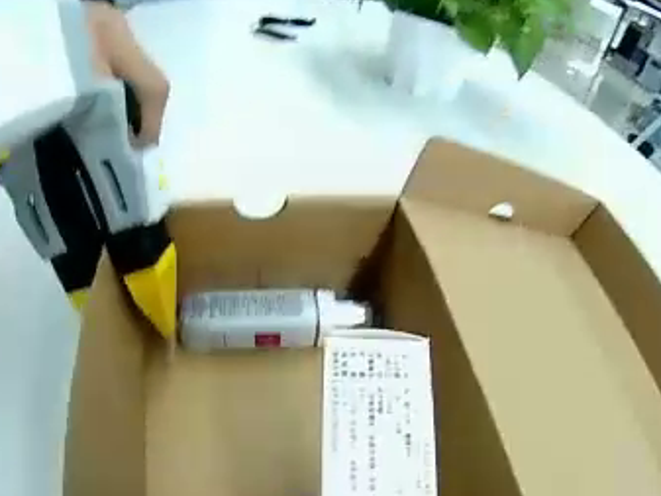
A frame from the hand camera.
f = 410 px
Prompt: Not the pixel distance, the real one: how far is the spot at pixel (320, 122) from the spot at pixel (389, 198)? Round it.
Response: Around 0.30 metres, point to point.

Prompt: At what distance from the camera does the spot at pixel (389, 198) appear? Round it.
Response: Estimated at 0.24 metres.

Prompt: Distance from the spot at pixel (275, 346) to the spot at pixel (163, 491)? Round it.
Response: Around 0.11 metres.

